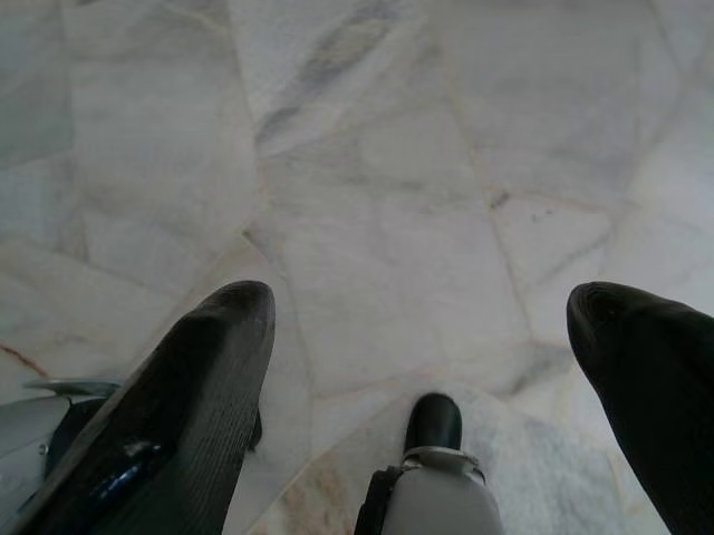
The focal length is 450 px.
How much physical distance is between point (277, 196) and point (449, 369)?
0.375m

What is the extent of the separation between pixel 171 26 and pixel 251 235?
1.504 feet

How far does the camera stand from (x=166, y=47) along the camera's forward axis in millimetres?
845

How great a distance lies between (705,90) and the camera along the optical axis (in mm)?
652

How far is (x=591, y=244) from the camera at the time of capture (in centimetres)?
63.9

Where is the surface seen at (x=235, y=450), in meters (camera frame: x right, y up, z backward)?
(-0.020, -0.032, -0.074)

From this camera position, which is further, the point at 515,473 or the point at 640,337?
the point at 515,473

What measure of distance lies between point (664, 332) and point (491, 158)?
2.131 feet

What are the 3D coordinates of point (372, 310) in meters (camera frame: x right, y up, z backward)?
(0.026, -0.075, -0.669)

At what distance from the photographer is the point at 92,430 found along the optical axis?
0.201ft

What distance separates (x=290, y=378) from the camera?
66.9 centimetres

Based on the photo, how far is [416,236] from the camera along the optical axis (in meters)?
0.677

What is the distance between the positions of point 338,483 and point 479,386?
24.1 centimetres

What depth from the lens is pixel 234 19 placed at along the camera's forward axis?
2.658 feet

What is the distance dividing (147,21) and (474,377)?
0.870 meters

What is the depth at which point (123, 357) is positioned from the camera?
75.0 centimetres

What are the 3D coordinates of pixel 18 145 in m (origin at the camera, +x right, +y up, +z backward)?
(-0.660, 0.225, -0.885)

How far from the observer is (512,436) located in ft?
1.994

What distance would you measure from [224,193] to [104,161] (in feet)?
0.926

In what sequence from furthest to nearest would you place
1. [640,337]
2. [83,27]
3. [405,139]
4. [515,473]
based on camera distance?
[83,27] → [405,139] → [515,473] → [640,337]

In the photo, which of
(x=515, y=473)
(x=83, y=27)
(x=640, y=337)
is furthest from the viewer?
(x=83, y=27)

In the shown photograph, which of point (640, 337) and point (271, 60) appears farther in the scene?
point (271, 60)

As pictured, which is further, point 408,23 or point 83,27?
point 83,27
